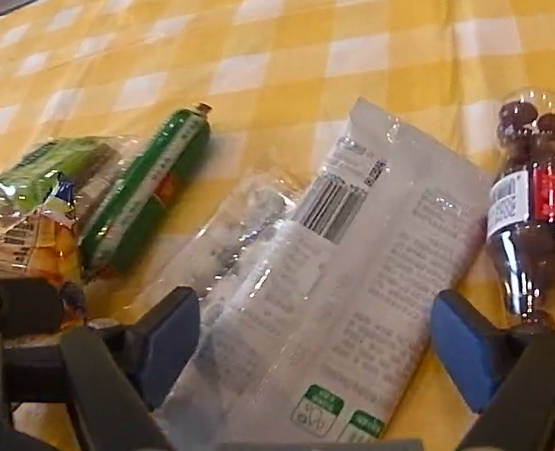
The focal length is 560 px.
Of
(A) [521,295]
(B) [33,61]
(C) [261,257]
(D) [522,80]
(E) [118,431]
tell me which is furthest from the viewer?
(B) [33,61]

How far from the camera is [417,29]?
0.830 feet

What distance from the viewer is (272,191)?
202 millimetres

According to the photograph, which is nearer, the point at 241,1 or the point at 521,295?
the point at 521,295

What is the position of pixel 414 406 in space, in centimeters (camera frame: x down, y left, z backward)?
(5.4, -4.0, -15.9)

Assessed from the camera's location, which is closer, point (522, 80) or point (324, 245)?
point (324, 245)

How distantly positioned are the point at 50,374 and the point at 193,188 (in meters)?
0.162

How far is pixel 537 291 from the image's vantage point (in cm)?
14.8

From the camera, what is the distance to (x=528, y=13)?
233mm

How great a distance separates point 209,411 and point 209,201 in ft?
0.329

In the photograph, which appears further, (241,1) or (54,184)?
(241,1)

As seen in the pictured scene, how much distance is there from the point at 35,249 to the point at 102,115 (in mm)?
131

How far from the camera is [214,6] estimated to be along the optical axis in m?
0.329

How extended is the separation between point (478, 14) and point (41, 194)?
0.216 metres

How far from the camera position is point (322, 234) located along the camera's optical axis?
0.560 feet

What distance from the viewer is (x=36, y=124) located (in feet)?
1.071

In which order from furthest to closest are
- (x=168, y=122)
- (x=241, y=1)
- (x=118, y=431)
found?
(x=241, y=1)
(x=168, y=122)
(x=118, y=431)

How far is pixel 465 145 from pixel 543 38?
0.234 ft

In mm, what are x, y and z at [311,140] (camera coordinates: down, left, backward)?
(-36, -14, -236)

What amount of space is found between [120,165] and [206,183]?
0.040 m

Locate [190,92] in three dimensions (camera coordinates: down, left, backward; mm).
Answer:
(-68, 46, -286)

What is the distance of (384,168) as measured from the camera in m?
0.178

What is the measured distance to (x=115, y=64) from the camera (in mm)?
331
